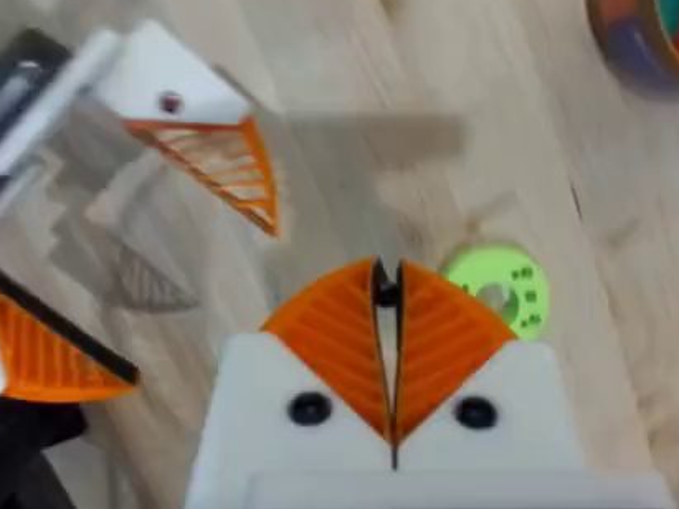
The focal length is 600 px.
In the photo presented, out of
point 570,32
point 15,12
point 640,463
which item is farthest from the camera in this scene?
point 640,463

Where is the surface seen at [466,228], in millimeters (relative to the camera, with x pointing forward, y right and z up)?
(459, 98, 20)

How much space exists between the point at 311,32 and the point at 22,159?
236 mm

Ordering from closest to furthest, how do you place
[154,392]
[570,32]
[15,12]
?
[15,12] < [570,32] < [154,392]

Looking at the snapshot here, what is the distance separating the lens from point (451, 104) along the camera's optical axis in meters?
0.438

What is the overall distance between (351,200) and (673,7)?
0.242 m

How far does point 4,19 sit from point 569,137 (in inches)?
15.69

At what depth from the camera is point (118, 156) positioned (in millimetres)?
427

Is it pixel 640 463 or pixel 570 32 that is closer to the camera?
pixel 570 32

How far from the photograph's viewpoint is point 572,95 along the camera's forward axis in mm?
443

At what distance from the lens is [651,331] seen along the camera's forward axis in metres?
0.492

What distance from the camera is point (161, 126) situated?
26.0 centimetres

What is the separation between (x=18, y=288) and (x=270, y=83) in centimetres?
21.7

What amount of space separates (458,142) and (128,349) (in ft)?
0.947

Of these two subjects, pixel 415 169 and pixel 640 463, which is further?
pixel 640 463

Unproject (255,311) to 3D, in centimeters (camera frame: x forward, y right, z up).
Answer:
(45.9, -6.3, -4.3)

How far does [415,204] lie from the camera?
45.1 cm

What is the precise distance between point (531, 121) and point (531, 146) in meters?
0.018

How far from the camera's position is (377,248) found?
457 millimetres

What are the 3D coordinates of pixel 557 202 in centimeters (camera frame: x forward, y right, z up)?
(46.1, 17.0, 4.1)

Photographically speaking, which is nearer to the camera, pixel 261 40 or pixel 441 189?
pixel 261 40

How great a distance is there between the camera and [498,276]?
44.6 centimetres

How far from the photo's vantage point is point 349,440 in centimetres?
12.9
